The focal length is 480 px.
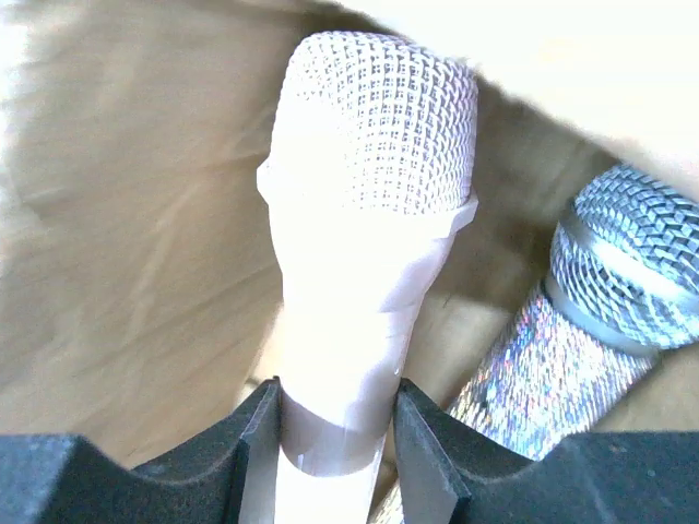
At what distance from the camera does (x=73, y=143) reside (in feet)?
0.28

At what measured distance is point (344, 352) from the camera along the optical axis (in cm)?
10.8

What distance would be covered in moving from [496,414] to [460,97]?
3.83 inches

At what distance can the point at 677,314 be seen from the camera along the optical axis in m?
0.12

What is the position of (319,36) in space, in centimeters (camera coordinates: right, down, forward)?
(-0.6, -4.3, 9.1)

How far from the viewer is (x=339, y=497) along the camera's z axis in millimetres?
124

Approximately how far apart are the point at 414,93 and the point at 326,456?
0.09 meters

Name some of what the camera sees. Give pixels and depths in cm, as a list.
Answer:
- silver glitter microphone (639, 273): 11.7 cm
- peach microphone (366, 218): 9.2 cm

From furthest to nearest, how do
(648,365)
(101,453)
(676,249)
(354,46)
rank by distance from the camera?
(648,365), (676,249), (354,46), (101,453)

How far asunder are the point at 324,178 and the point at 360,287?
24 mm

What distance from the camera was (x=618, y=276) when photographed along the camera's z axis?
119mm

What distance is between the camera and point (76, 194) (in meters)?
0.09

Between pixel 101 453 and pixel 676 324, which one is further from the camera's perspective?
pixel 676 324

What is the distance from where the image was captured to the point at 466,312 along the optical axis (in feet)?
0.54

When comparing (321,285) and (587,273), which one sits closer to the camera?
(321,285)

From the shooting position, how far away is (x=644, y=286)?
117mm

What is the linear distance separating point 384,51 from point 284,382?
0.264 ft

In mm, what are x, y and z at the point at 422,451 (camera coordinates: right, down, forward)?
(12, 32, 81)
